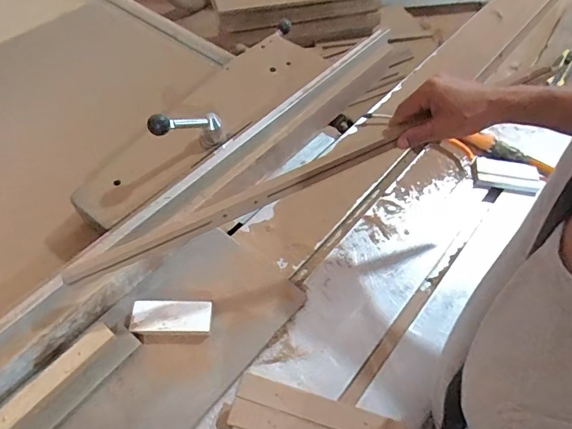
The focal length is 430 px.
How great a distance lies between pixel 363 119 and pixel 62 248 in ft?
1.816

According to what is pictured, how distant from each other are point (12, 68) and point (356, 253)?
34.01 inches

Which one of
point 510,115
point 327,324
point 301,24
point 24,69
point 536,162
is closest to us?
point 510,115

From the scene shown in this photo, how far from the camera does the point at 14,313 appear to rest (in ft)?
1.568

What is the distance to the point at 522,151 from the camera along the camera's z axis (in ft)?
2.423

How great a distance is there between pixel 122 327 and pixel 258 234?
0.227 meters

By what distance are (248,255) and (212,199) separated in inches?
3.80

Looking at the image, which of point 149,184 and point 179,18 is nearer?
point 149,184

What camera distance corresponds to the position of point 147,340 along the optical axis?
1.762ft

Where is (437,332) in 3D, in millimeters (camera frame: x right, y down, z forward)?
(200, 156, 561)

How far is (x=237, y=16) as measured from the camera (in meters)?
1.882

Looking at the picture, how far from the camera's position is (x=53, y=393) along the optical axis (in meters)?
0.480

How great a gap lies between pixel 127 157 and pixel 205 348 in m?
0.321

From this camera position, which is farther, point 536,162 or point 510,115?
point 536,162

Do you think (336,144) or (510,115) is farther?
(336,144)

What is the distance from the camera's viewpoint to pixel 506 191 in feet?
2.319

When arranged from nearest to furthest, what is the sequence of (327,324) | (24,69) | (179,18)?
(327,324), (24,69), (179,18)

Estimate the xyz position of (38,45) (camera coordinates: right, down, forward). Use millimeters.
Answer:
(-567, -386, 975)

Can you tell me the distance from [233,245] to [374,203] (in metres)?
0.239

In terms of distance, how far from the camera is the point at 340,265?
62.2 centimetres

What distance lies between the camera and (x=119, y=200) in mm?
619

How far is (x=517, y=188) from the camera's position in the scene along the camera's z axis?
0.710 metres

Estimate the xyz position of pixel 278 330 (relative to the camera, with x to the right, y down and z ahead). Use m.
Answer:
(-0.009, 0.152, 0.558)
